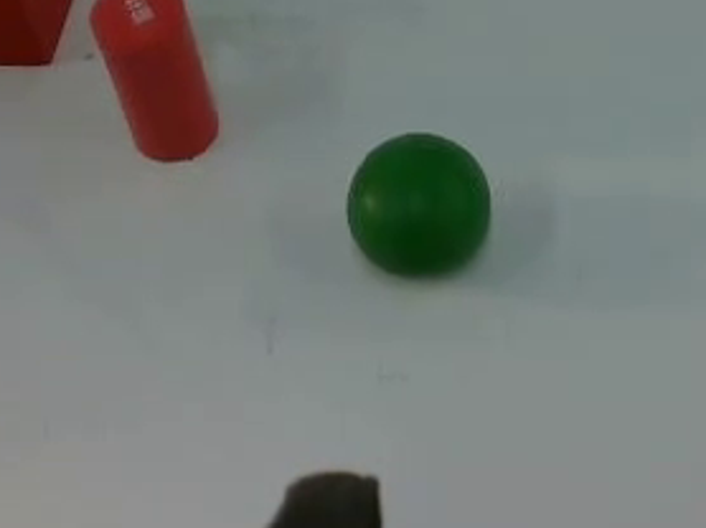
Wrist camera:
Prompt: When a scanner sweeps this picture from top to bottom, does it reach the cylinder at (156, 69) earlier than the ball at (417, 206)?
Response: yes

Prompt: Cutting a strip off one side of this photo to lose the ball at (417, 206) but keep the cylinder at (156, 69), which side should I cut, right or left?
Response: right

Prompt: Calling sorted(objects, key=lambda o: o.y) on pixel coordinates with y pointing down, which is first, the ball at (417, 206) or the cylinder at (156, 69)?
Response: the cylinder

